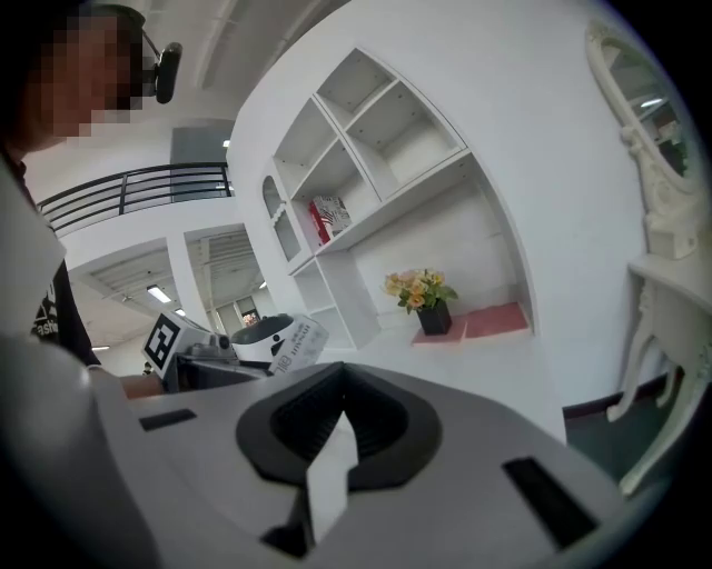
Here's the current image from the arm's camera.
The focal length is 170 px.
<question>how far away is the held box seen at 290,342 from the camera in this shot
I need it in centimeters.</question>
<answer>13.6</answer>
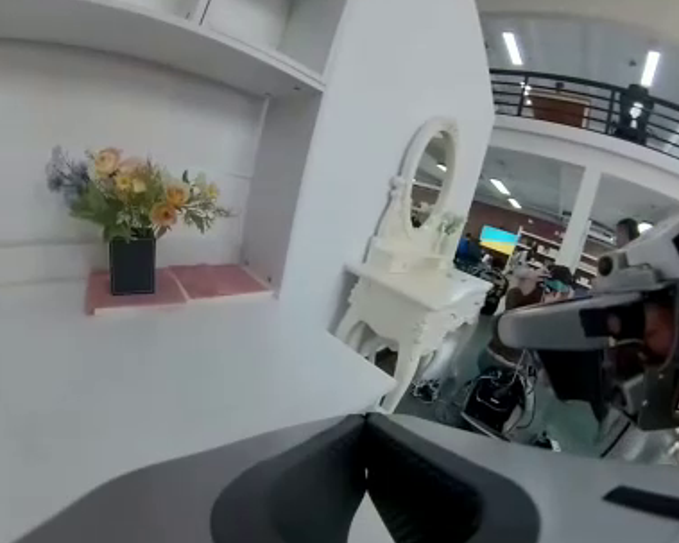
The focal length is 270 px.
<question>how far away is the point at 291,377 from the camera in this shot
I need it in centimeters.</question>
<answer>41.8</answer>
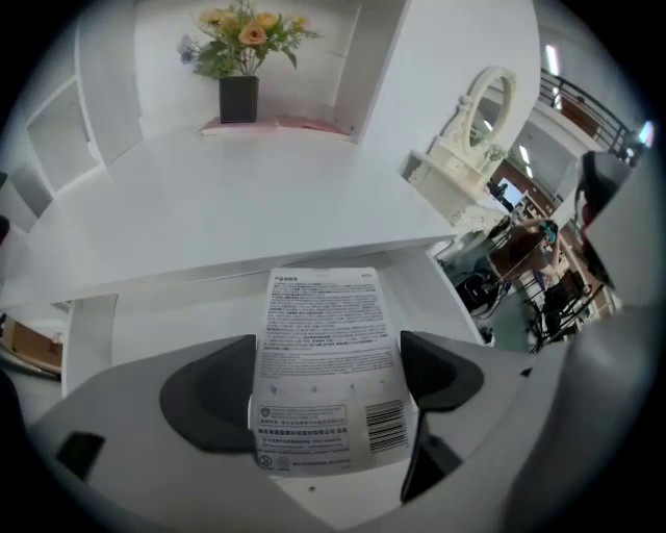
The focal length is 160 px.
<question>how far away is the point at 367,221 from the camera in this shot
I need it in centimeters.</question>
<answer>17.9</answer>
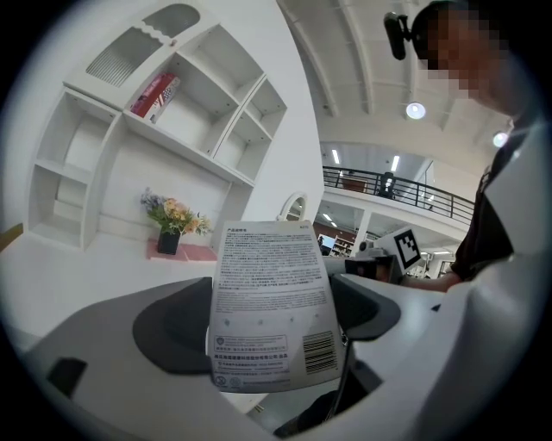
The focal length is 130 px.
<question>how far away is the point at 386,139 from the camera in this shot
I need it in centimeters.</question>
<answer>335.6</answer>
